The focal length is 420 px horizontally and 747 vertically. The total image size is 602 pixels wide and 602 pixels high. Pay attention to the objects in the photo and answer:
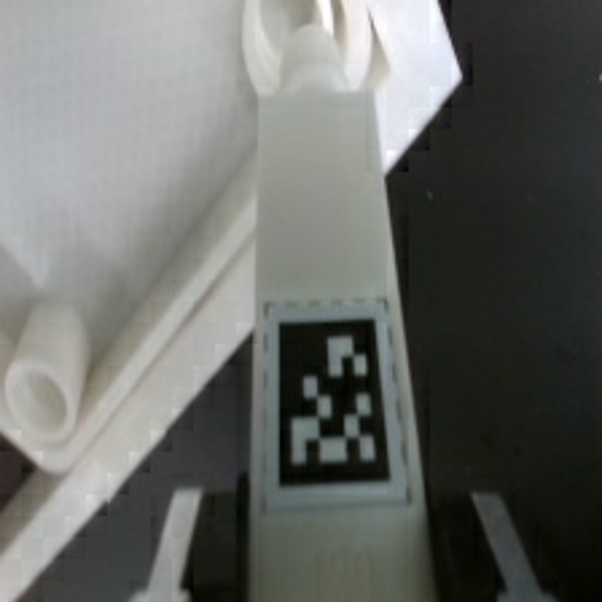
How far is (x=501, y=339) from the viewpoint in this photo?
25.0 centimetres

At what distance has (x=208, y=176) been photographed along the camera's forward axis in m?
0.202

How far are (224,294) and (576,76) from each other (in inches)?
6.67

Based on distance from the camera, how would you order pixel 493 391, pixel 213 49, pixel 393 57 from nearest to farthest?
pixel 393 57 < pixel 213 49 < pixel 493 391

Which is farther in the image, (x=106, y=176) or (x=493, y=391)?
(x=493, y=391)

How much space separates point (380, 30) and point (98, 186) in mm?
137

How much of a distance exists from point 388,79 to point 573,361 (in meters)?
0.179

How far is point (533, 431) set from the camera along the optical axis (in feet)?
0.922

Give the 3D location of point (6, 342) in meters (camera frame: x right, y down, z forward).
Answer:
(-0.162, 0.014, 0.230)

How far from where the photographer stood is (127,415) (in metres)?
0.219

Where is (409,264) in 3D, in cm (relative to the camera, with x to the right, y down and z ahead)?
(5.6, -1.0, 22.7)

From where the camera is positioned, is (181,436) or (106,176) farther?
(181,436)

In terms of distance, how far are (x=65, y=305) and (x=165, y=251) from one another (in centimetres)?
5.9

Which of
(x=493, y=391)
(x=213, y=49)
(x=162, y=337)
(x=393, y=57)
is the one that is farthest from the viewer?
(x=493, y=391)

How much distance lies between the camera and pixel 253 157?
0.641ft

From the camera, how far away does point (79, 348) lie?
8.92 inches

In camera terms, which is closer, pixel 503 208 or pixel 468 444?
pixel 503 208

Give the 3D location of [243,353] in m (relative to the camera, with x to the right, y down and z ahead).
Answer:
(-0.036, 0.019, 0.245)

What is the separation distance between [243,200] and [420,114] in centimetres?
7.6

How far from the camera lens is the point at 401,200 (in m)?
0.212

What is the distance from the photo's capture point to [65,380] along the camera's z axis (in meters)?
0.214

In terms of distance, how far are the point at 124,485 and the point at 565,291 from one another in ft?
0.915

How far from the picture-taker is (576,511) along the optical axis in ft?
1.042
